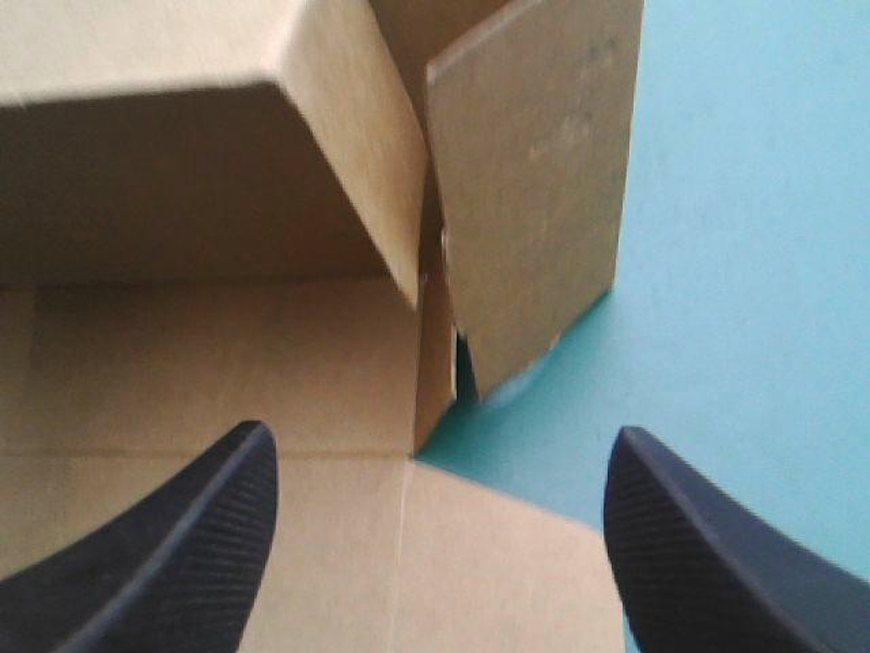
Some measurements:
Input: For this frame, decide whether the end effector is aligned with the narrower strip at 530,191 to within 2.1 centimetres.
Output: no
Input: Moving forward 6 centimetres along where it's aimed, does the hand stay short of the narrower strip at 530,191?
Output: yes
